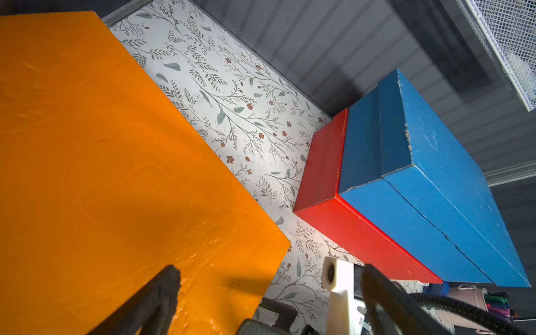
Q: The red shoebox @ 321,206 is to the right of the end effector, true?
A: yes
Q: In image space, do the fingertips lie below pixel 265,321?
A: No.
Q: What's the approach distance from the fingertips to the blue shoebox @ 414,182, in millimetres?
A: 147 millimetres from the fingertips.
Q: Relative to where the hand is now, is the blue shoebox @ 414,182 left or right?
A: Right, that's it.
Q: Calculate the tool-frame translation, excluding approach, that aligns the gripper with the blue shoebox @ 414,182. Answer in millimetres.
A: The gripper should go 191 millimetres to the right and 39 millimetres down.
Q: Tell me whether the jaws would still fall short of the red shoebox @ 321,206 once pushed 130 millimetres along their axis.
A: yes
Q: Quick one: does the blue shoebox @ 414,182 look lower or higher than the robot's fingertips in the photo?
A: In the photo, the blue shoebox @ 414,182 appears higher than the robot's fingertips.
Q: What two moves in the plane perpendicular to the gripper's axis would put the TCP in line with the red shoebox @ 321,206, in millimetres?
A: To line the gripper up with the red shoebox @ 321,206 in its own frame, it should move 99 millimetres to the right and 130 millimetres down.
